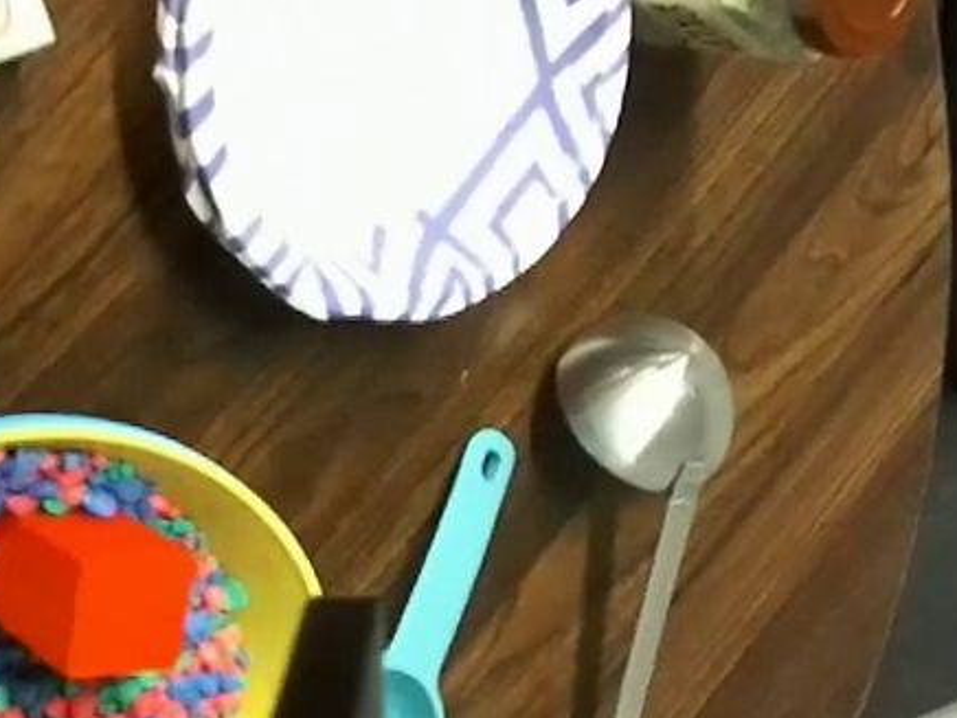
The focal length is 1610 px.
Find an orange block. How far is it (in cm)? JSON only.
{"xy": [91, 593], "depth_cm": 36.5}
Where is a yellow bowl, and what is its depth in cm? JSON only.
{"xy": [262, 541], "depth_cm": 41.9}
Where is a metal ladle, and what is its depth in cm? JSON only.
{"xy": [648, 409], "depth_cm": 52.6}
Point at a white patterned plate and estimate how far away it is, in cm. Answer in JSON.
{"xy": [387, 77], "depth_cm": 46.9}
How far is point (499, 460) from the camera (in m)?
0.539
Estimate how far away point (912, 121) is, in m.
0.621
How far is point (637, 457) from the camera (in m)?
0.527
